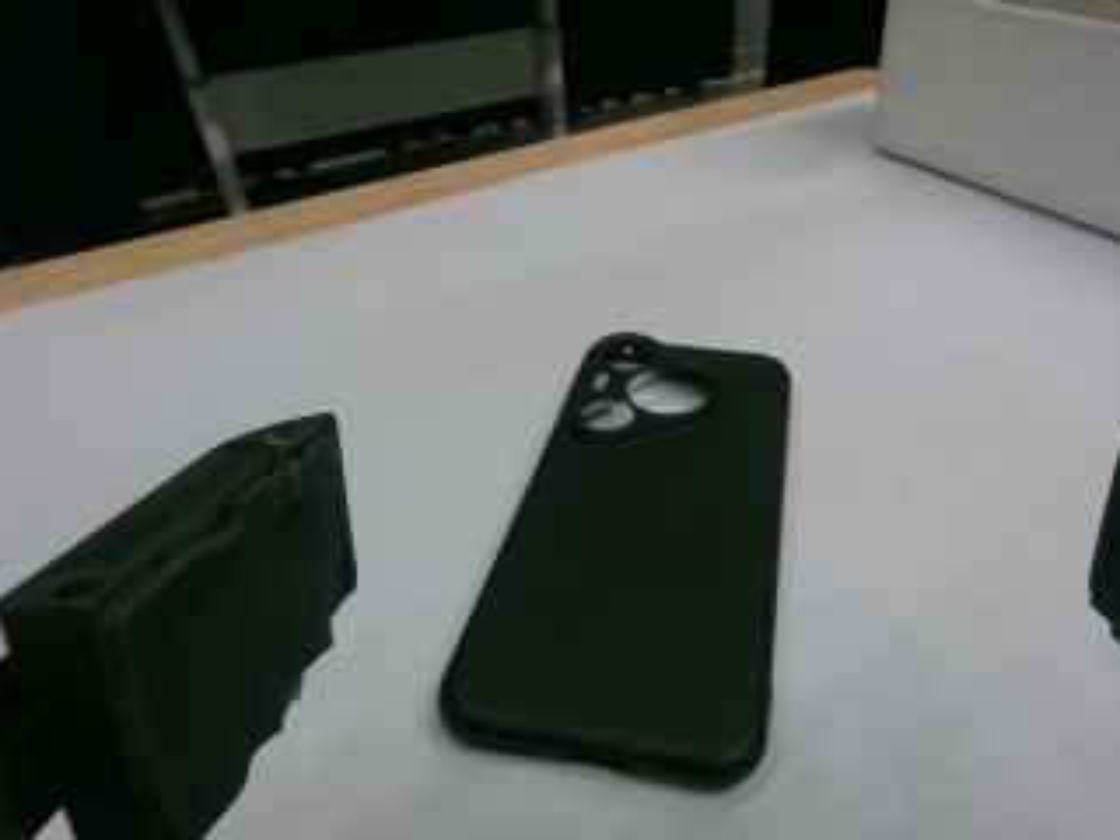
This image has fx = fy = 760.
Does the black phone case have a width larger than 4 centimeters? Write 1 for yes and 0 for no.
1
